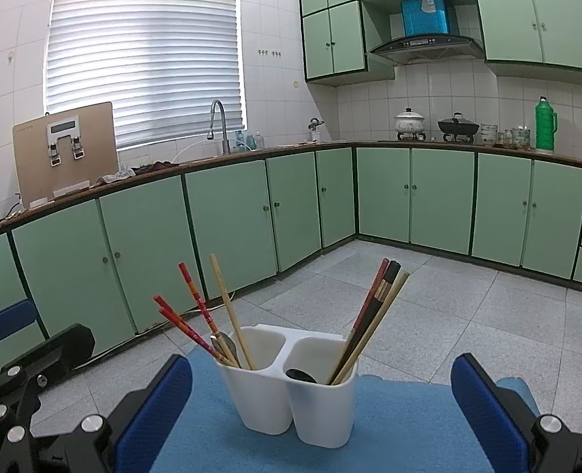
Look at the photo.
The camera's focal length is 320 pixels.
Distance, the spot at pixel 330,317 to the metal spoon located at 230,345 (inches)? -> Approximately 48.0 inches.
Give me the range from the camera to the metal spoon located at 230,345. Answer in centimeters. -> Approximately 33.6 centimeters.
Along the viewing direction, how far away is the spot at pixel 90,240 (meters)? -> Approximately 1.180 meters.
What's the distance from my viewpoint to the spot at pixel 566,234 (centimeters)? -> Approximately 132.1 centimeters.
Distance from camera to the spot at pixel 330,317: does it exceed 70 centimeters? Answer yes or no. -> Yes.
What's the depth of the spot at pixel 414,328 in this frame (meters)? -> Approximately 1.311 meters.
